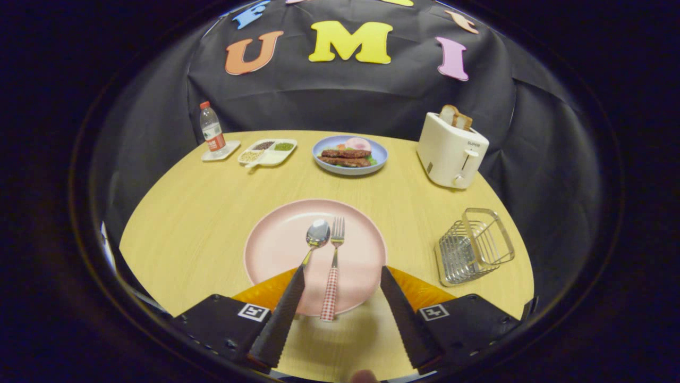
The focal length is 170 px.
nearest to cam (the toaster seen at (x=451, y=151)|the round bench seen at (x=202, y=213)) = the round bench
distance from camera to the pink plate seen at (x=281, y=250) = 8.9 in
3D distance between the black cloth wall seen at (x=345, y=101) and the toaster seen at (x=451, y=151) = 20.1 in
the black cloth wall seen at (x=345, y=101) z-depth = 24.3 in
